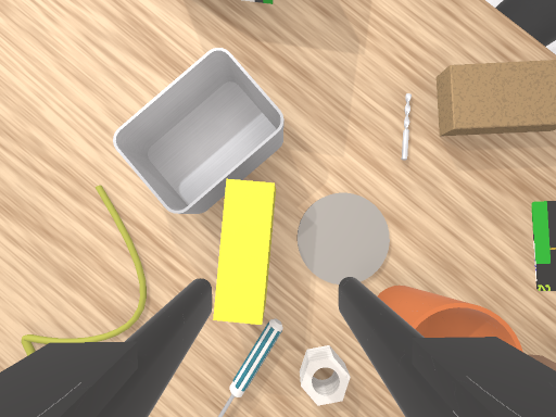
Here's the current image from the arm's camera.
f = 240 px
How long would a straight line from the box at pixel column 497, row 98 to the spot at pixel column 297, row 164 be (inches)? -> Roughly 7.4 in.
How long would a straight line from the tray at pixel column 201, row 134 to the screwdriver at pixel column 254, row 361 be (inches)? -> Roughly 8.6 in.
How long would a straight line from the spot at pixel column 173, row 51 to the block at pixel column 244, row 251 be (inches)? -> Roughly 8.4 in.
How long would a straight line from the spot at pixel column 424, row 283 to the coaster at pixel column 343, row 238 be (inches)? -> Roughly 3.5 in.
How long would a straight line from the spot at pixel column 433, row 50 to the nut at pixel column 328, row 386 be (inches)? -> Roughly 13.3 in.
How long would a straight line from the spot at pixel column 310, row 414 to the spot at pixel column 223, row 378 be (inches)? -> Roughly 3.6 in.
